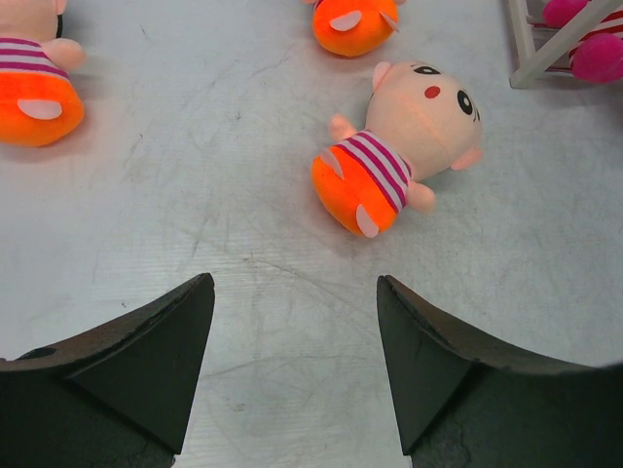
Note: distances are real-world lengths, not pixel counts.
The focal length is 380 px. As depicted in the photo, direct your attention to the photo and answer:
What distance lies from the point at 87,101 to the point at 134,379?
1.228ft

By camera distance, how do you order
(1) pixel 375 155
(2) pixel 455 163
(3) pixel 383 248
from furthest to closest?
(3) pixel 383 248
(2) pixel 455 163
(1) pixel 375 155

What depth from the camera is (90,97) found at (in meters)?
0.370

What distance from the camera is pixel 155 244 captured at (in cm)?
35.1

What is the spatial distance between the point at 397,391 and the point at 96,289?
30.6 cm

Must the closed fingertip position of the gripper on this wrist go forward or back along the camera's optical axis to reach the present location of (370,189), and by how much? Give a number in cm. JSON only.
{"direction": "forward", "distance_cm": 16.7}

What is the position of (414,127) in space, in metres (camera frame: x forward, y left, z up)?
(0.315, -0.086, 0.091)

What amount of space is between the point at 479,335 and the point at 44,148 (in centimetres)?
40.5

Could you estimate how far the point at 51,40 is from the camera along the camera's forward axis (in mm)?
333

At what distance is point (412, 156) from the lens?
0.326m

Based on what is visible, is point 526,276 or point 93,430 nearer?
point 93,430

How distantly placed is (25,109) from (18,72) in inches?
1.15

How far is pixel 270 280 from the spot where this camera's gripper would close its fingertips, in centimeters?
21.3

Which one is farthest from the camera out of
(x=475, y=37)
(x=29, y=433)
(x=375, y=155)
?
(x=475, y=37)

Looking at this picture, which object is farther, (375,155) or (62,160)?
(62,160)

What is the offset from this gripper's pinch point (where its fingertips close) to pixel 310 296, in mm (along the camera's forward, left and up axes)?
(211, -6, -38)

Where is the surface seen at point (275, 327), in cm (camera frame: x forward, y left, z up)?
(35.1, 3.1, -8.1)

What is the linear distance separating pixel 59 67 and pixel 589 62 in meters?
0.516

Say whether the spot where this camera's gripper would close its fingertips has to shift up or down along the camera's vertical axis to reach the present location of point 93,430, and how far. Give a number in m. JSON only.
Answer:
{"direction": "down", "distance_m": 0.017}

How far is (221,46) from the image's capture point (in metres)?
0.401

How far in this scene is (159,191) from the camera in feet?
1.184

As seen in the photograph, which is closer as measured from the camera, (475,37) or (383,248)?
(383,248)

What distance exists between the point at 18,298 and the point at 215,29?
0.322 meters

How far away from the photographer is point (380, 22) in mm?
364

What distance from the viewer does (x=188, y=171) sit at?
36.9cm

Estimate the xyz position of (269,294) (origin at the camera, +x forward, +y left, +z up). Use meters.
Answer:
(0.356, 0.037, -0.052)

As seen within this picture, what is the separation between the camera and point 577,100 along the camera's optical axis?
0.453 metres
